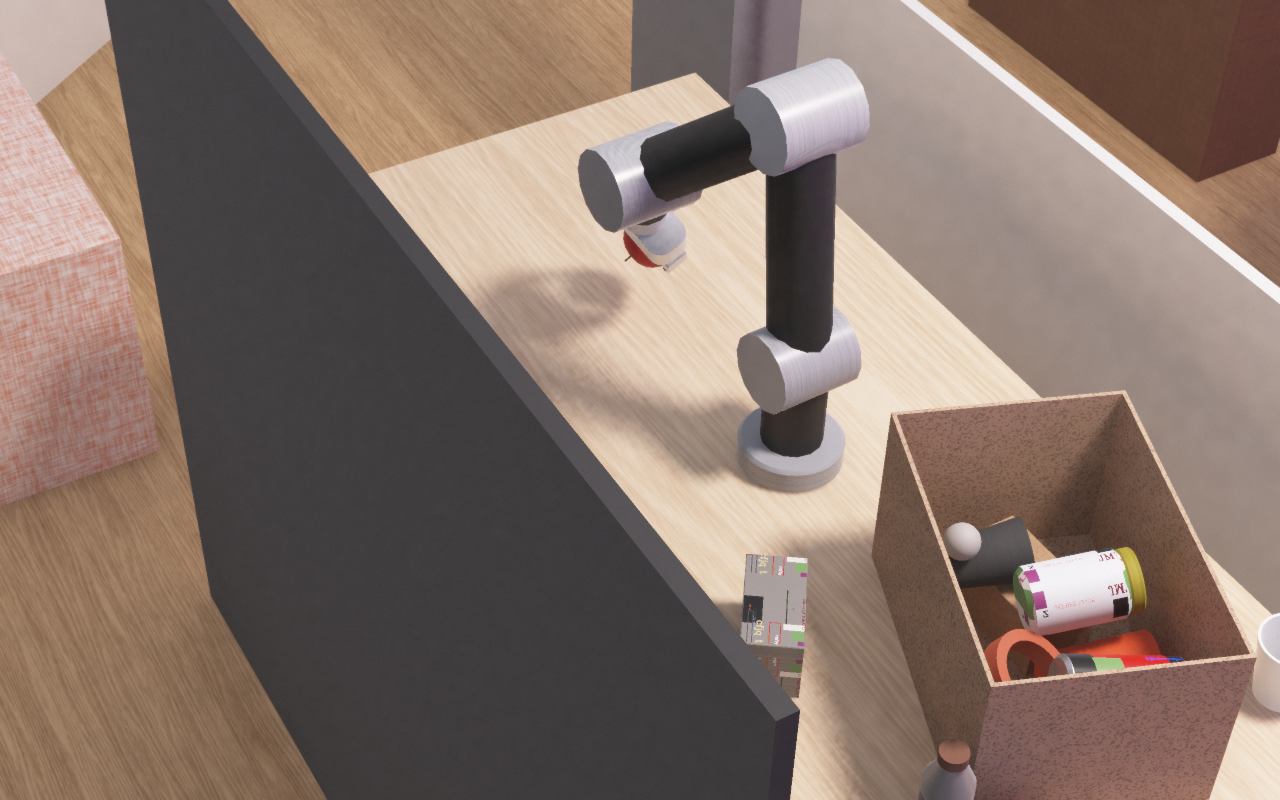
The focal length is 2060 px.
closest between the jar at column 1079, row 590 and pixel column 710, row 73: the jar at column 1079, row 590
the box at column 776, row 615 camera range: 2.16 m
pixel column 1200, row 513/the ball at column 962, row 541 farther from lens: pixel column 1200, row 513
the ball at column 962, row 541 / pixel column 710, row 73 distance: 1.39 m
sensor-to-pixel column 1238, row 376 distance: 2.50 m
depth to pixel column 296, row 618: 2.71 m
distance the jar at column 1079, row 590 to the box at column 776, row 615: 0.31 m
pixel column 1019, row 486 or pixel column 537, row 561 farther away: pixel column 1019, row 486
